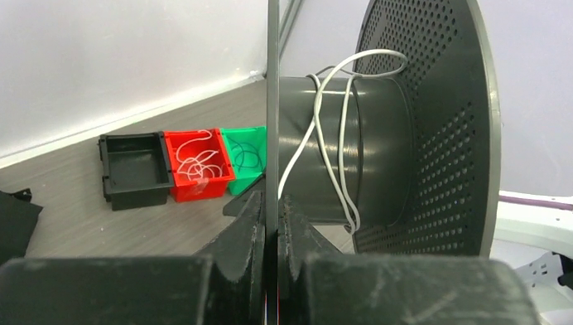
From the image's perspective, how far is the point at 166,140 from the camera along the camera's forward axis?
736 mm

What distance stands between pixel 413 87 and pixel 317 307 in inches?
5.44

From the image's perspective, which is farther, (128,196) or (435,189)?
(128,196)

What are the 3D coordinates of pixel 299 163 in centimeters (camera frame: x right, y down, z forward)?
(0.5, 0.0, 15.2)

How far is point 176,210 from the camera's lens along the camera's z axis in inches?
28.73

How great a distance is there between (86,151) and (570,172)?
3.192 ft

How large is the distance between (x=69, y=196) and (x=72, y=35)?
0.297 meters

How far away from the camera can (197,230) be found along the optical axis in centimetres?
71.5

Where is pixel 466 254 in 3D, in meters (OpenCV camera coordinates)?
(0.057, 0.029, 0.115)

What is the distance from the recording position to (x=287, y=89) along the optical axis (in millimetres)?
158

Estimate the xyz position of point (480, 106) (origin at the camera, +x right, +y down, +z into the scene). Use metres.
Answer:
(0.059, -0.017, 0.109)

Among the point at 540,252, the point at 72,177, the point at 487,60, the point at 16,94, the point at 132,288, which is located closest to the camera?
the point at 132,288

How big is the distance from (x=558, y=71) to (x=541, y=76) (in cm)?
2.6

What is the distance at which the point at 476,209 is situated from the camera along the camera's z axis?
0.364 feet

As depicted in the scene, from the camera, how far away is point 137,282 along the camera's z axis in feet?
0.107

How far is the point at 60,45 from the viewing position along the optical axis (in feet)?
2.005

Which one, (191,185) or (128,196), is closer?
(128,196)

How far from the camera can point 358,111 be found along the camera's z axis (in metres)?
0.160

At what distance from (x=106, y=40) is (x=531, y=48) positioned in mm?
796

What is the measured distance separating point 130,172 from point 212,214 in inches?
7.65

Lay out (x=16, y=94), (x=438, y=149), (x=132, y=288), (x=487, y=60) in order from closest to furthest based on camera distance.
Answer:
(x=132, y=288)
(x=487, y=60)
(x=438, y=149)
(x=16, y=94)

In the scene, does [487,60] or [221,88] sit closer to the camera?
[487,60]

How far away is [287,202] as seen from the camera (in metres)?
0.128
